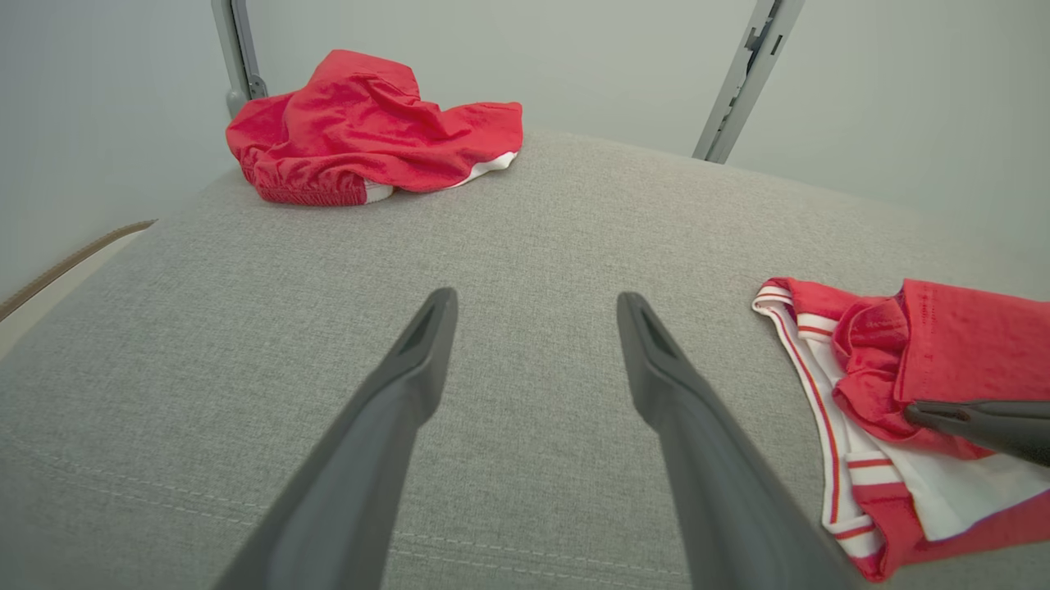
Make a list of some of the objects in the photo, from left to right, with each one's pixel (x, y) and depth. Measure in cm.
1. red cloth: [359, 117], 34.2 cm
2. red and white garment: [888, 506], 19.2 cm

